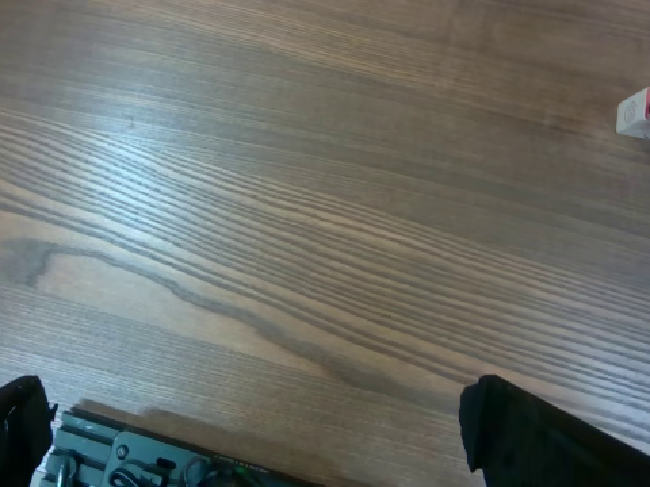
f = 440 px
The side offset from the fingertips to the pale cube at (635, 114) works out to 31.1 centimetres to the right.
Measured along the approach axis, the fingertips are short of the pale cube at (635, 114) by 30.4 centimetres.
